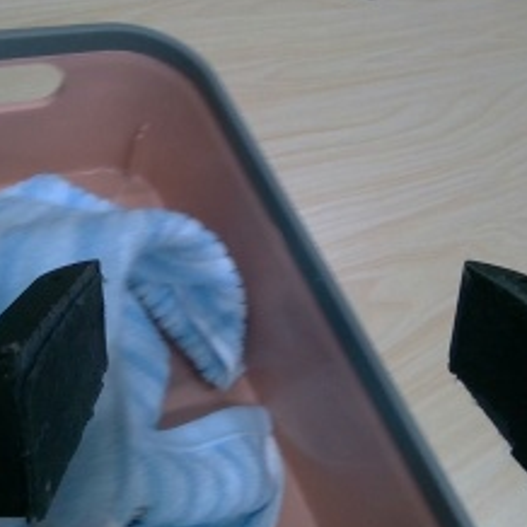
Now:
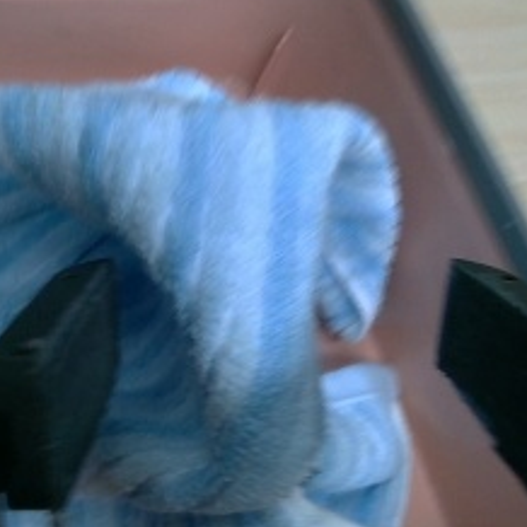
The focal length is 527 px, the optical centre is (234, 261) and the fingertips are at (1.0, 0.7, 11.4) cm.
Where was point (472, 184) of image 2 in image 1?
[290, 248]
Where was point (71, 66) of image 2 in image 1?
out of view
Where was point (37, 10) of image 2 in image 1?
out of view
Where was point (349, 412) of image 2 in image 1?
[210, 452]
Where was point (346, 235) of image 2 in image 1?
[200, 299]
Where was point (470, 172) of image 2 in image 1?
[287, 238]
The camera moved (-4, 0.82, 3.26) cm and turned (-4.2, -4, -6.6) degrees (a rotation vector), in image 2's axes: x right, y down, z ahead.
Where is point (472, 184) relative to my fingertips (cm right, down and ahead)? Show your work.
Match in image 1: (290, 248)
Lens distortion: small
With the camera's turn undone = (290, 248) rotated by (4.2, 4, 6.6) degrees = (331, 218)
Parallax in x = 331 - 472 = -141 px
Pixels from centre = 331 - 234 = 97 px
Depth = (focal length × move right - pixels from centre × move ahead) / parallax = (527 × (-4) - 97 × 3.26) / (-141) = (-2108 - 316.22) / (-141) = -2424.22 / (-141) = 17.2 cm
Right of the camera = (x - centre x) × depth / focal length = (472 - 234) × 17.2 / 527 = 7.8 cm
Down from the camera = (y - centre y) × depth / focal length = (184 - 261) × 17.2 / 527 = -2.5 cm
From the fingertips = (right, down, depth) - fingertips = (7.8, -2.5, 17.2) - (1.0, 0.7, 11.4) = (6.8, -3.2, 5.8) cm
Between the fingers? no
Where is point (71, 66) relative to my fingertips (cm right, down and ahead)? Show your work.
Match in image 1: out of view, so can't triangulate
Depth ≈ 21.4 cm
Right of the camera = (x - centre x) × depth / focal length = (71 - 234) × 21.4 / 527 = -6.6 cm
Down from the camera = (y - centre y) × depth / focal length = (66 - 261) × 21.4 / 527 = -7.9 cm
From the fingertips = (right, down, depth) - fingertips = (-6.6, -7.9, 21.4) - (1.0, 0.7, 11.4) = (-7.6, -8.6, 10.0) cm
Between the fingers? no
